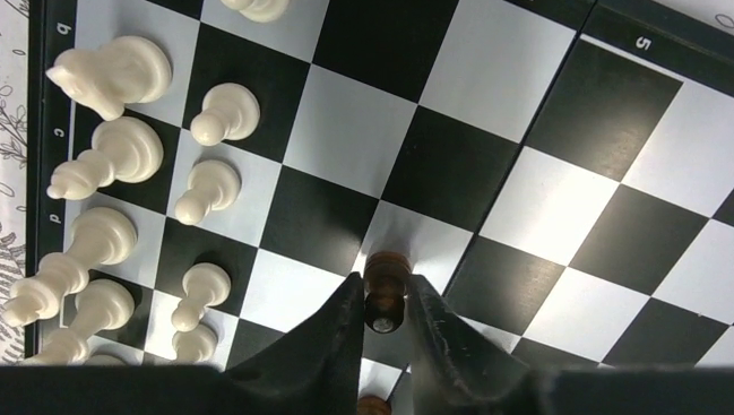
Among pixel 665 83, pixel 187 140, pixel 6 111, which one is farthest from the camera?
pixel 6 111

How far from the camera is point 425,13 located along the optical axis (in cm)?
12.7

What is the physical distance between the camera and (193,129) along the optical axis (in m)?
0.124

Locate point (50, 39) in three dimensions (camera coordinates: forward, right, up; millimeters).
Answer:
(141, -88, 47)

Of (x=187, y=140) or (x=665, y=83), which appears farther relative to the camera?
(x=187, y=140)

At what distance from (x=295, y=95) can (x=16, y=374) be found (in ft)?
0.375

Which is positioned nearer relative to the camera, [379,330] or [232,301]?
[379,330]

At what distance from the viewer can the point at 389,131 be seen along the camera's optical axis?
14.2 centimetres

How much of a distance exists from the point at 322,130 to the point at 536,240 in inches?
2.93

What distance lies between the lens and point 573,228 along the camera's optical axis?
0.149m

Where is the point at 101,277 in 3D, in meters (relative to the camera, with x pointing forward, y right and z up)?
(0.176, -0.094, -0.025)

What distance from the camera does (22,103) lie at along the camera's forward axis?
0.168 meters

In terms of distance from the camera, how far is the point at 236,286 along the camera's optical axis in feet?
0.561

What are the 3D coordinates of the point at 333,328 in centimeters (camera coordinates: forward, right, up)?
(9.6, -0.7, -2.4)

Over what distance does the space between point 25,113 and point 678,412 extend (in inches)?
7.85

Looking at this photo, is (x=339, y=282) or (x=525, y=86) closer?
(x=525, y=86)

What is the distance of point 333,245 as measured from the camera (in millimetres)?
160

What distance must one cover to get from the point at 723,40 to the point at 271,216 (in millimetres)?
136

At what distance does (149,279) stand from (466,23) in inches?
5.26

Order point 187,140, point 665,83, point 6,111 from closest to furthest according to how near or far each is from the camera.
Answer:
point 665,83
point 187,140
point 6,111

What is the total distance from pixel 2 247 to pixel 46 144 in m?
0.069

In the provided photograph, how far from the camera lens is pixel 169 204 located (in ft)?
0.522

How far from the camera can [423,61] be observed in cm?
13.3
